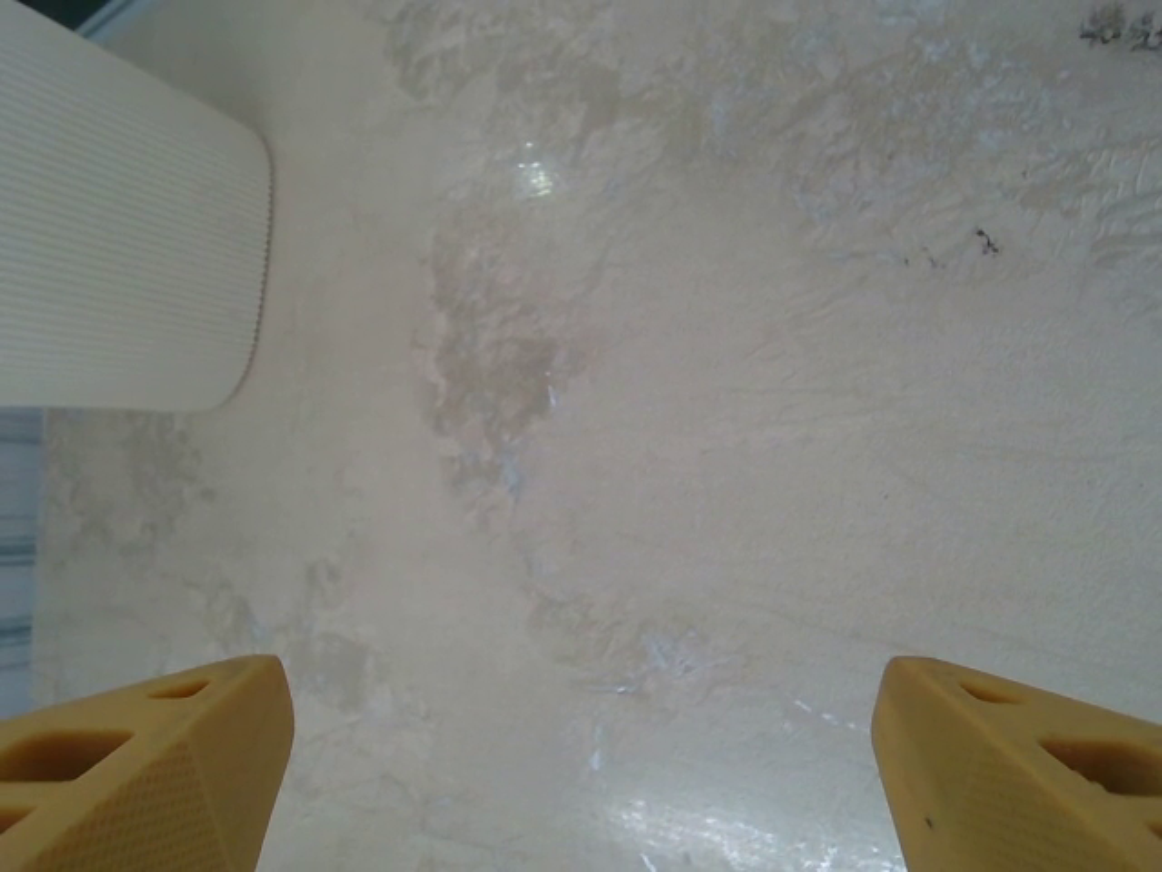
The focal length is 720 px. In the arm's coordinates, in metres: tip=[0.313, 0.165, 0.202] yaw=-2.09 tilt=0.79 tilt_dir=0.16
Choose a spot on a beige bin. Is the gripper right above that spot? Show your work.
Beige bin: pixel (135, 191)
Where the gripper would land: (874, 582)
Offset right in the image ≈ -0.353 m
Offset up in the image ≈ 0.198 m
Image right, in the arm's axes = (cos(yaw), sin(yaw)) = (cos(-2.09), sin(-2.09)) = (-0.496, -0.868)
Image up, in the arm's axes = (-sin(yaw), cos(yaw)) = (0.868, -0.496)
Move = offset right × image right + offset up × image up = -0.353 × (-0.496, -0.868) + 0.198 × (0.868, -0.496) = (0.347, 0.208) m
New position = tip + move = (0.313, 0.165) + (0.347, 0.208) = (0.660, 0.373) m
Length of the move = √(0.347² + 0.208²) = 0.405 m
Lined up (within 0.02 m)? 0.405 ≥ 0.02, so no
